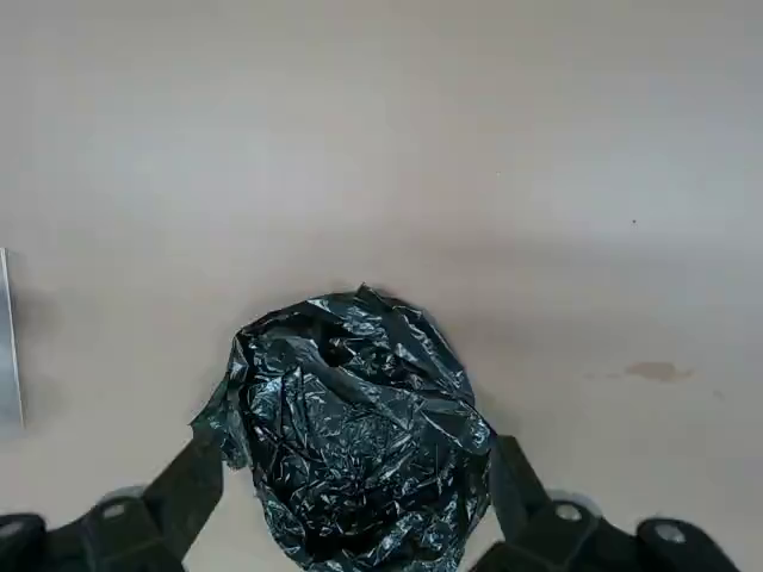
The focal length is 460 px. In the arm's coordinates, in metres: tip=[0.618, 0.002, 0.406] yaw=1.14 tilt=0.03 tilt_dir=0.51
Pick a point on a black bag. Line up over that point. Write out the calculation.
Black bag: pixel (357, 429)
Where the gripper would land: (373, 290)
Error right in the picture ≈ -0.025 m
Error up in the picture ≈ -0.183 m
Picture right, in the arm's axes = (cos(yaw), sin(yaw)) = (cos(1.14), sin(1.14)) = (0.418, 0.909)
Picture up, in the arm's axes = (-sin(yaw), cos(yaw)) = (-0.909, 0.418)
Move = error right × picture right + error up × picture up = -0.025 × (0.418, 0.909) + (-0.183) × (-0.909, 0.418) = (0.156, -0.099) m
New position = tip + move = (0.618, 0.002) + (0.156, -0.099) = (0.774, -0.097) m
Distance to move = √(0.156² + (-0.099)²) = 0.185 m
Lined up to begin with (within 0.02 m)? 0.185 ≥ 0.02, so no
